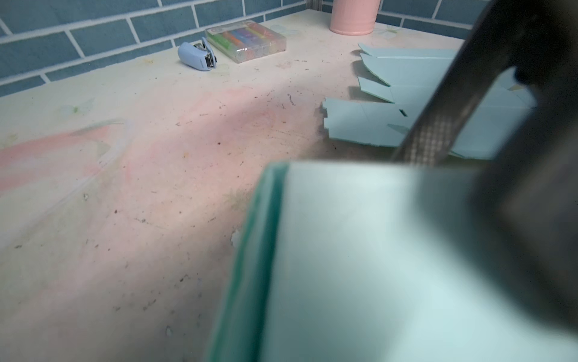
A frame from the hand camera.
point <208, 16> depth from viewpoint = 443 mm
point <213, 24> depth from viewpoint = 457 mm
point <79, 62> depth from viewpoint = 346 mm
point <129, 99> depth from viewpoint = 272 mm
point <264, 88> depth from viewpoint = 281 mm
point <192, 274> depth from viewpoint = 128 mm
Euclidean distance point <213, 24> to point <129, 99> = 308 mm
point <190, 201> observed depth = 164 mm
